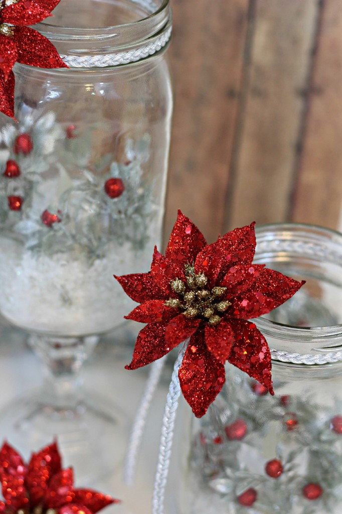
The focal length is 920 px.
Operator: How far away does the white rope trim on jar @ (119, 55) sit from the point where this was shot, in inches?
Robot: 16.2
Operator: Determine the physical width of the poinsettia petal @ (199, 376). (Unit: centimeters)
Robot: 1.9
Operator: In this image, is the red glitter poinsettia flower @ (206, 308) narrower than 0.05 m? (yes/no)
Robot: no
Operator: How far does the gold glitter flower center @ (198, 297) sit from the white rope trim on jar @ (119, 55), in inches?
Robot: 4.6
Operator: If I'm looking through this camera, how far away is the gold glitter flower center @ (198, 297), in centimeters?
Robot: 38.4
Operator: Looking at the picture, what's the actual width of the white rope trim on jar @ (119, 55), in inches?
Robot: 0.2
